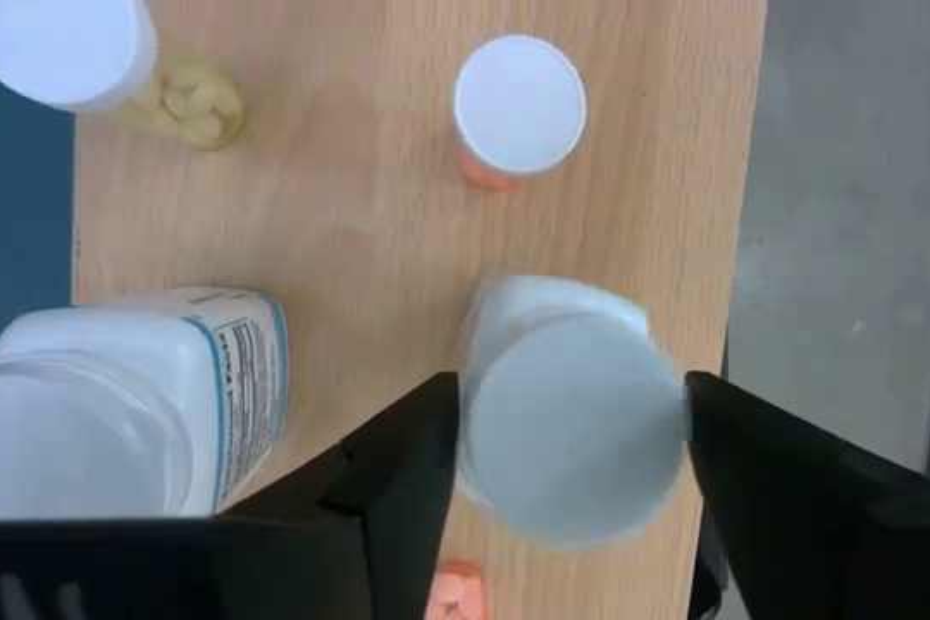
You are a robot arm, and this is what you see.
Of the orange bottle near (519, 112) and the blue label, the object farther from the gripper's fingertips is the blue label.
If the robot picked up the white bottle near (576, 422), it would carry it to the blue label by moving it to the left in the frame.
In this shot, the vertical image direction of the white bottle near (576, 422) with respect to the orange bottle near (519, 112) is down.
